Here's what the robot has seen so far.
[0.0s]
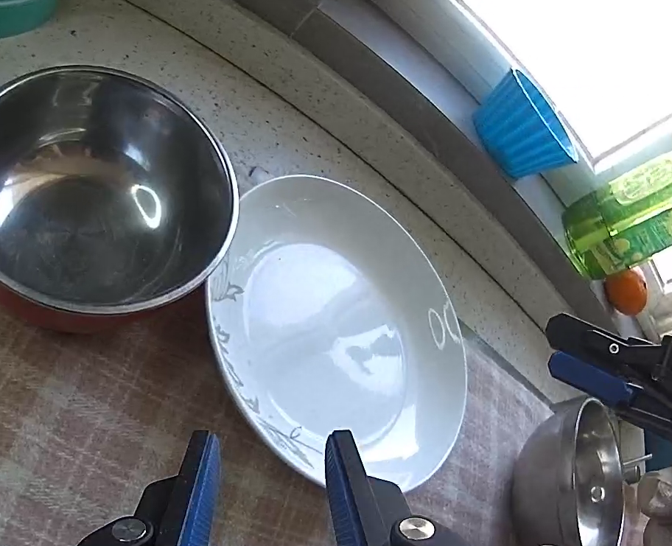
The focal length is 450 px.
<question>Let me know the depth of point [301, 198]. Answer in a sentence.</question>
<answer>Point [301, 198] sits about 10.2 inches away.</answer>
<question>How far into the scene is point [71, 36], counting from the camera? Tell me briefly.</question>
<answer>Estimated at 10.5 inches.</answer>
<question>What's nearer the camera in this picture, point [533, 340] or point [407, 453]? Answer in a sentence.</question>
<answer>Point [407, 453] is nearer.</answer>
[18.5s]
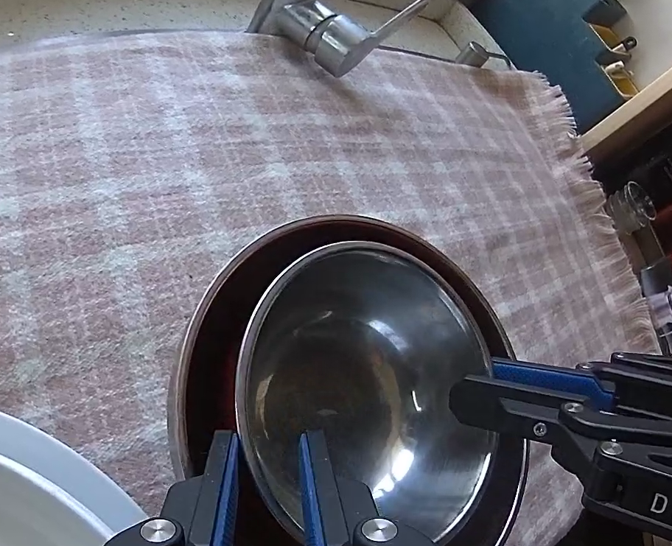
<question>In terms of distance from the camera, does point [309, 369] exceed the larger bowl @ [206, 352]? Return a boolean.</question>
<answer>True</answer>
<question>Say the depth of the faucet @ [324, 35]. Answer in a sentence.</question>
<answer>The faucet @ [324, 35] sits about 11.5 inches away.</answer>
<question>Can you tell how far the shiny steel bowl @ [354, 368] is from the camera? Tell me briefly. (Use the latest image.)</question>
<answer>Estimated at 6.9 inches.</answer>
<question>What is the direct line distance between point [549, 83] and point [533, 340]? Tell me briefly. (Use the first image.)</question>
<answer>Around 12.4 inches.</answer>
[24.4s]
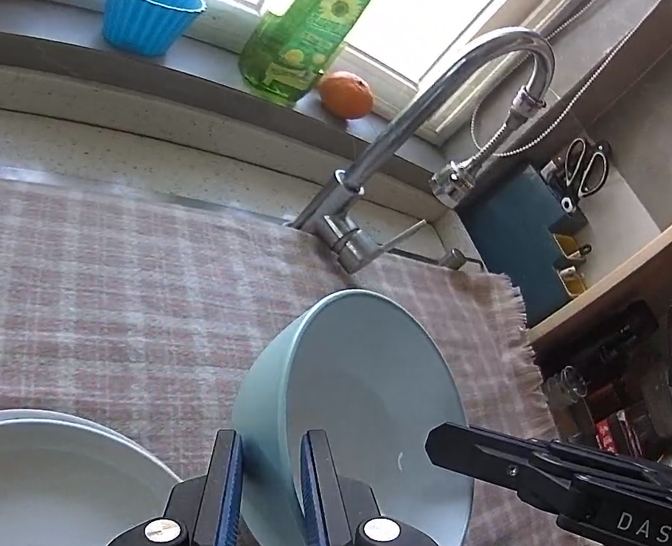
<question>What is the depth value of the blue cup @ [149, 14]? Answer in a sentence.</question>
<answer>Its depth is about 14.7 inches.</answer>
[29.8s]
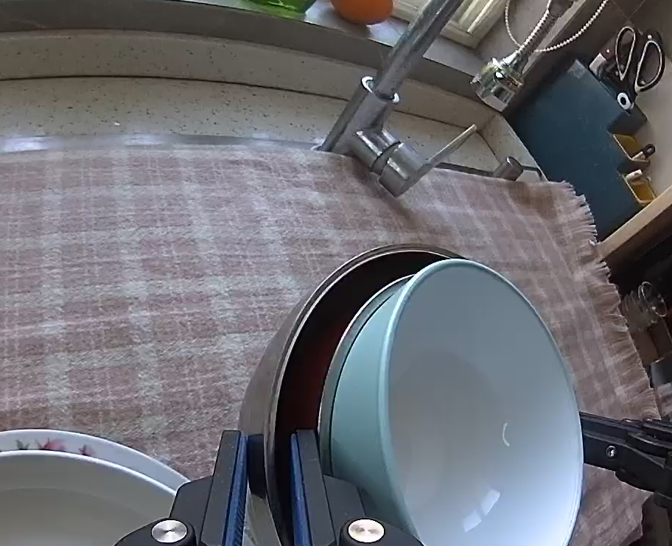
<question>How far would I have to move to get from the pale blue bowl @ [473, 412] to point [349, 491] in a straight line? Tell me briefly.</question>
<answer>Just about 3.6 inches.</answer>
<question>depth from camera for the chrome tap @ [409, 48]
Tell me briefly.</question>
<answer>Close to 12.8 inches.</answer>
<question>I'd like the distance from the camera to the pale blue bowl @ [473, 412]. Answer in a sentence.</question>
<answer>I'd estimate 6.5 inches.</answer>
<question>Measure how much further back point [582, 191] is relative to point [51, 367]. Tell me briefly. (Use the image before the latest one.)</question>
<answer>16.0 inches more distance.</answer>
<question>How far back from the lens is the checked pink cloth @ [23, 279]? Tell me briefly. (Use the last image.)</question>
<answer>Estimated at 8.3 inches.</answer>
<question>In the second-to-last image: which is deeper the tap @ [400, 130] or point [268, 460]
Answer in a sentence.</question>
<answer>The tap @ [400, 130] is further away.</answer>
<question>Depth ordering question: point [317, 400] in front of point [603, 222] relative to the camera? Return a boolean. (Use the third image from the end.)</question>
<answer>True</answer>
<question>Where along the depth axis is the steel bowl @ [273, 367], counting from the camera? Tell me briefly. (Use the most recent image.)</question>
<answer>4.7 inches, roughly.</answer>
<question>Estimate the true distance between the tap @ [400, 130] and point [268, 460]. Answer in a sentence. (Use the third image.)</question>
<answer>It's about 14.3 inches.</answer>
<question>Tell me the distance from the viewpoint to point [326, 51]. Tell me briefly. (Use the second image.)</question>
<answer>11.7 inches.</answer>
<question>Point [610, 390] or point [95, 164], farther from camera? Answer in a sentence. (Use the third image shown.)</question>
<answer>Point [610, 390] is the farther one.</answer>
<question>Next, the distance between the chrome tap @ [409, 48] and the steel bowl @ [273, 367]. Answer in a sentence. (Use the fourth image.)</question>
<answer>It comes to 11.8 inches.</answer>
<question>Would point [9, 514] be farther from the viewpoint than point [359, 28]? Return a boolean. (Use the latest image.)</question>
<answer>False</answer>
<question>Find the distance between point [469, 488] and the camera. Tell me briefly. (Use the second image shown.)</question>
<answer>6.1 inches, roughly.</answer>
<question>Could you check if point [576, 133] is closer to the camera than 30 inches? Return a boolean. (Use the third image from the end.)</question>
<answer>True</answer>
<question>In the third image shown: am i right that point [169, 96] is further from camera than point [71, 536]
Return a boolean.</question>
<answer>True</answer>
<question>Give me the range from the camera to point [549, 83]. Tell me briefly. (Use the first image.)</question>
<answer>Close to 18.7 inches.</answer>
